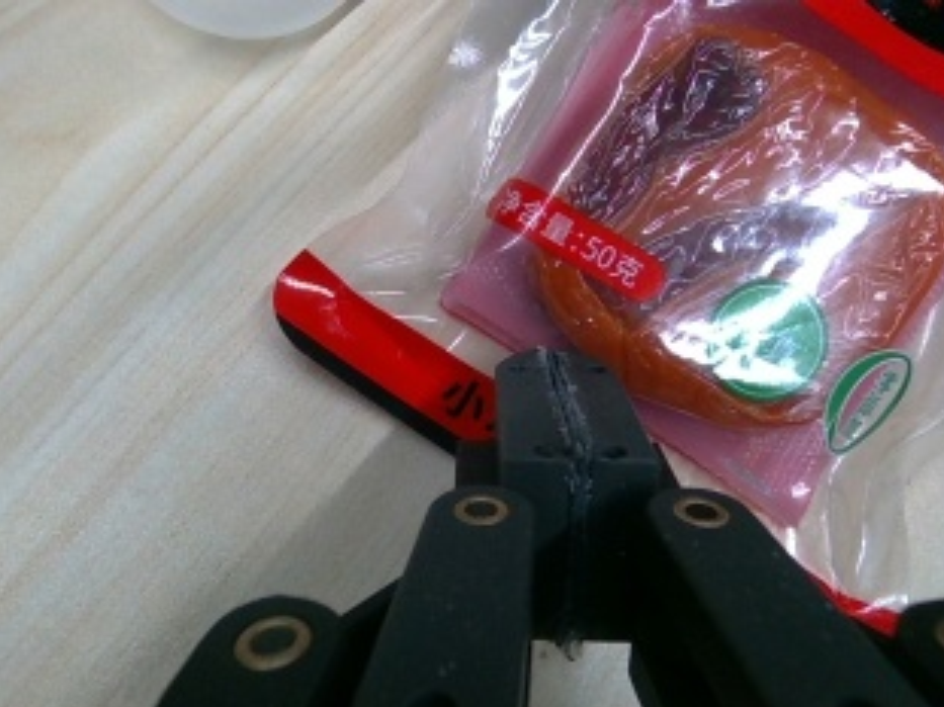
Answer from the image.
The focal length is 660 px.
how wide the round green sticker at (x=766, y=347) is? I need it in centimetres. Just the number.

2.0

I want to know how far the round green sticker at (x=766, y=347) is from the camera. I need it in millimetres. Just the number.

110

